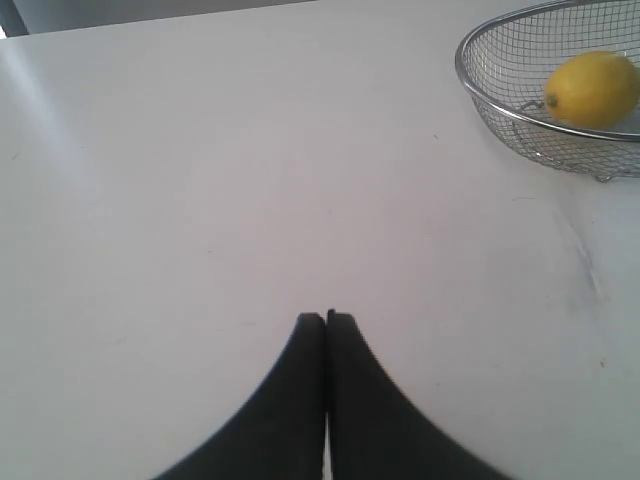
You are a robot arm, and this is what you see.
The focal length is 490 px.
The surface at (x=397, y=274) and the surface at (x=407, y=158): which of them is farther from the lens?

Looking at the surface at (x=397, y=274) and the surface at (x=407, y=158), the one further back is the surface at (x=407, y=158).

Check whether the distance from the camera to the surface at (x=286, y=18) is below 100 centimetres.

Yes.

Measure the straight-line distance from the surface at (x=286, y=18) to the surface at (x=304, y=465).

The distance of the surface at (x=286, y=18) from the surface at (x=304, y=465) is about 65 centimetres.

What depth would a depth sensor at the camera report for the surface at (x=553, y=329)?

The distance from the camera to the surface at (x=553, y=329) is 26 centimetres.

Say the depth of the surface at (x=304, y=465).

The surface at (x=304, y=465) is at a depth of 6 centimetres.

